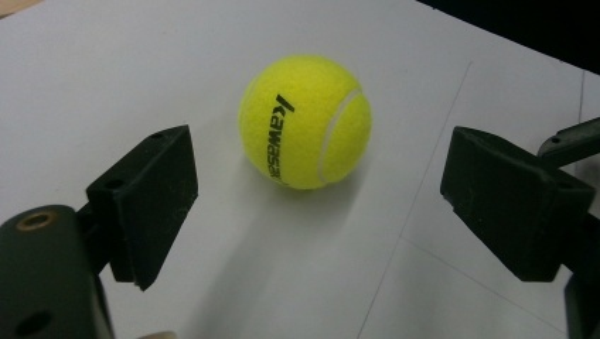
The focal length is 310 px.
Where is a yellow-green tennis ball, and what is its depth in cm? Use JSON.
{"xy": [304, 109], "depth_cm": 12.7}
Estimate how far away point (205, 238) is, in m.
0.153
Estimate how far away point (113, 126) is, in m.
0.181
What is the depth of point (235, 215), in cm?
16.2
